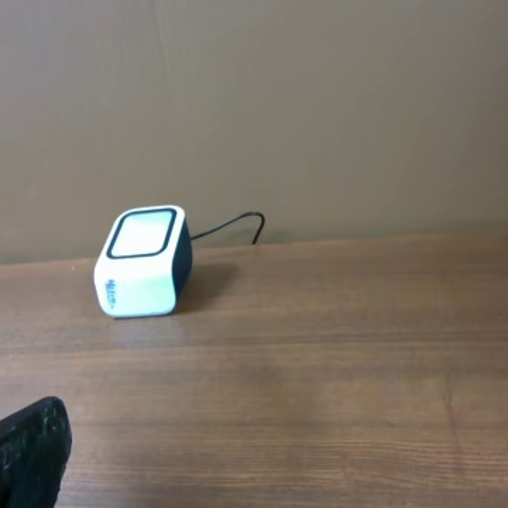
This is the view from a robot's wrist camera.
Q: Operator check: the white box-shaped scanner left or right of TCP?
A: Left.
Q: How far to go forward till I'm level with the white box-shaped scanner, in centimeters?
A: Around 36.4 cm.
